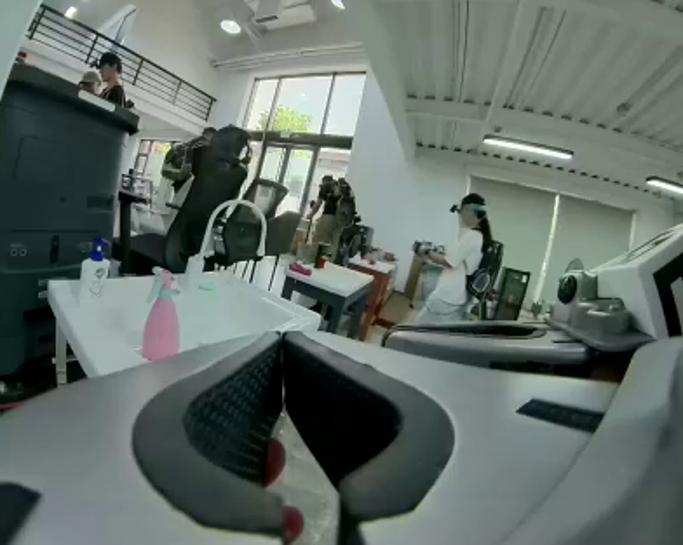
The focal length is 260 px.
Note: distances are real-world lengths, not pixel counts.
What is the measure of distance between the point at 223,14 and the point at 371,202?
18.480ft

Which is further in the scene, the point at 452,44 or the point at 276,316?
the point at 452,44

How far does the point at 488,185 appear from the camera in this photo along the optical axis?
15.821ft

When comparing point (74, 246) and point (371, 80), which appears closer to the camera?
point (74, 246)

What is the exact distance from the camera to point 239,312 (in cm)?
86.3

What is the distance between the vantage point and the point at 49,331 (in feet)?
1.625

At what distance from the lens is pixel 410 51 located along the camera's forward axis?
199.0 centimetres

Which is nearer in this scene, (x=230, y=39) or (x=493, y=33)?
(x=493, y=33)

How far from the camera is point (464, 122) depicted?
3.294 meters

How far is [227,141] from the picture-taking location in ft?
3.233

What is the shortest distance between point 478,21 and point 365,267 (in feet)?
7.856

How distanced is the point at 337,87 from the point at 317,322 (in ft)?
20.078

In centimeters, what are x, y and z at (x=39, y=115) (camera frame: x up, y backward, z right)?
(33.3, -28.5, -70.9)

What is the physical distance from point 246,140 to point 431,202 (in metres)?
4.438

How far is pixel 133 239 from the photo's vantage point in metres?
1.096

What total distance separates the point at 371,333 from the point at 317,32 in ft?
19.374

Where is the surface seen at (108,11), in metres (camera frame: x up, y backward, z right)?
(4.861, -2.089, -4.281)

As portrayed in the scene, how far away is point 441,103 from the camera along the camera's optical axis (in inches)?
113.32

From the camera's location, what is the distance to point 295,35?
4296mm

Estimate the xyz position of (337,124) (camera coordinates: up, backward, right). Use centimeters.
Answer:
(329.1, -531.9, 1.6)

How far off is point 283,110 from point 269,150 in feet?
3.701

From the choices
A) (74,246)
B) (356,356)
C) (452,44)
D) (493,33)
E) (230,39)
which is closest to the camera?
(356,356)

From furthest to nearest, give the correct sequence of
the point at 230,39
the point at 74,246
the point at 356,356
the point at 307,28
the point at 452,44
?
the point at 230,39, the point at 307,28, the point at 452,44, the point at 74,246, the point at 356,356
